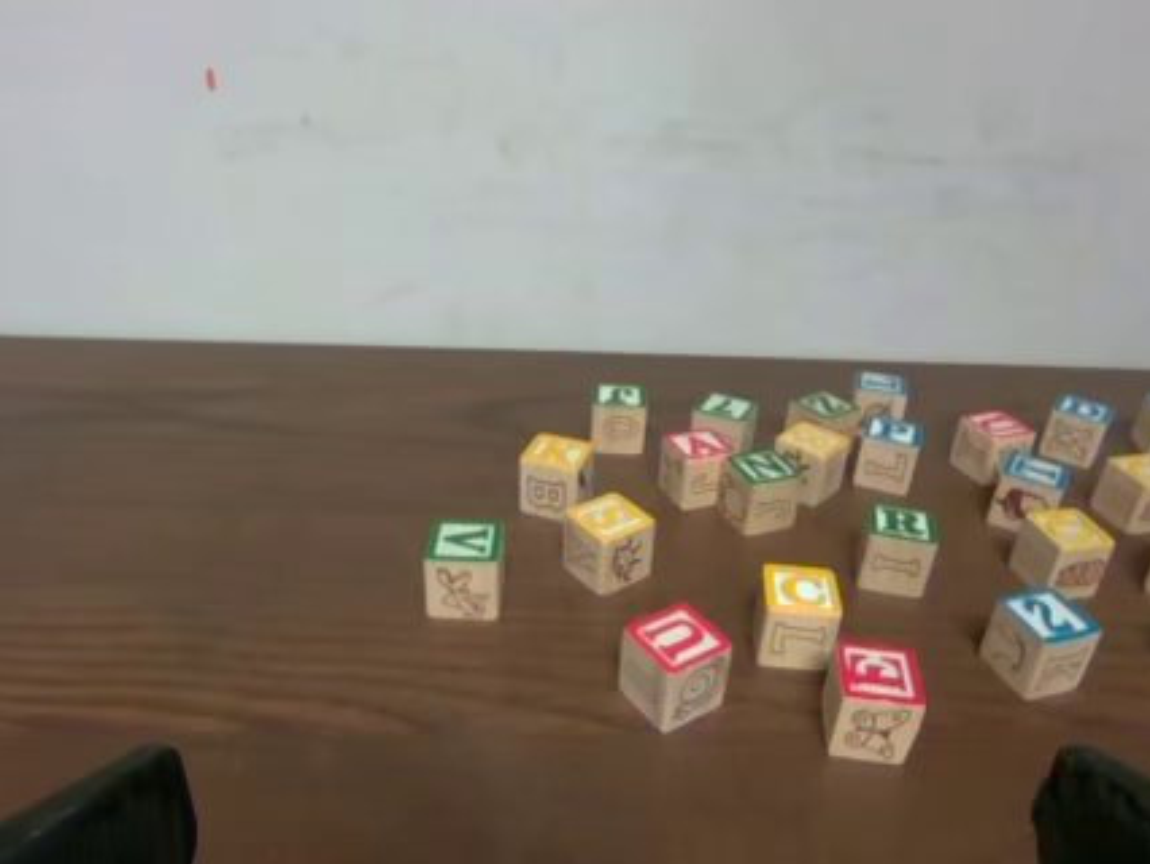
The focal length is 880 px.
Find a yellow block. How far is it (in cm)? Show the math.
Pixel: (803, 589)
Edges: (766, 586), (838, 593)
Apparent size = √((838 − 766)² + (593 − 586)²) = 72 px
Physical size ≈ 2.9 cm
Depth = focal length × physical size / apparent size = 880 × 2.9 / 72 = 35.4 cm
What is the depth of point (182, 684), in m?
0.331
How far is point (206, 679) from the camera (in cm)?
33.4
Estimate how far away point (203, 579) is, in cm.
38.5
